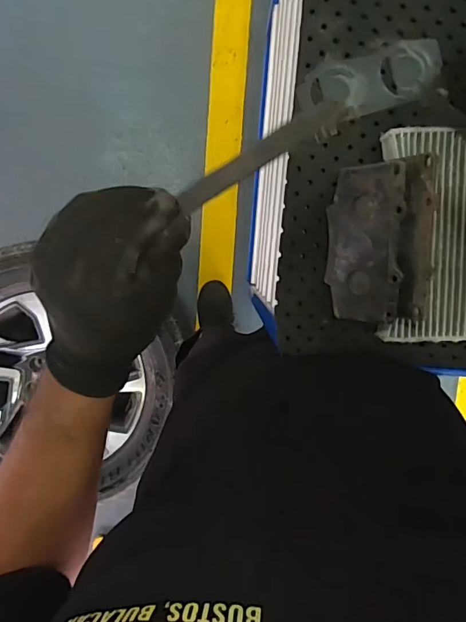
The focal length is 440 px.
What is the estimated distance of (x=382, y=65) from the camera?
15.61 inches

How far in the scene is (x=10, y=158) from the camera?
1379 millimetres

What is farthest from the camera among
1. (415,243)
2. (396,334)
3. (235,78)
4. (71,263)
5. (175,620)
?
(235,78)

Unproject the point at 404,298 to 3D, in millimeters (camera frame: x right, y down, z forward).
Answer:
(145, -11, 372)

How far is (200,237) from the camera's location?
54.41 inches

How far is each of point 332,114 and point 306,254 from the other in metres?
0.128

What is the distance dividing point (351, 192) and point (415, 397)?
20.0 cm

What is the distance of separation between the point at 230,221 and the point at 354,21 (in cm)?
97.3

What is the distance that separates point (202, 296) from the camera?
1.386 m

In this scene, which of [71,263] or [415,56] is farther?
[415,56]

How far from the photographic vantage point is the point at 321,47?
1.300 ft

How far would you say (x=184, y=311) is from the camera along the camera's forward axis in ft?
4.460

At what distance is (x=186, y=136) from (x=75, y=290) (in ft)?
4.029

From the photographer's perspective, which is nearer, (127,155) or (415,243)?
(415,243)

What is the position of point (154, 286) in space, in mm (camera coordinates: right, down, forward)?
(-50, -16, 283)

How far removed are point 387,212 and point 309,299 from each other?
10.5 cm

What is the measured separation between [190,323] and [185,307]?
0.055 m

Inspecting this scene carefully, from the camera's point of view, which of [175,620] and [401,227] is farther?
[401,227]

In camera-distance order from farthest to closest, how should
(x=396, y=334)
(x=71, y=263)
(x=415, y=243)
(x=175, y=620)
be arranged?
1. (x=396, y=334)
2. (x=415, y=243)
3. (x=71, y=263)
4. (x=175, y=620)

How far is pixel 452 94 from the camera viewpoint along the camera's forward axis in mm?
393

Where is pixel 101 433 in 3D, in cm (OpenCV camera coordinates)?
(-10.3, 9.5, 34.1)

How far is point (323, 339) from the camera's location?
42.4 centimetres

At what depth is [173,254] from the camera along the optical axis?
279 millimetres
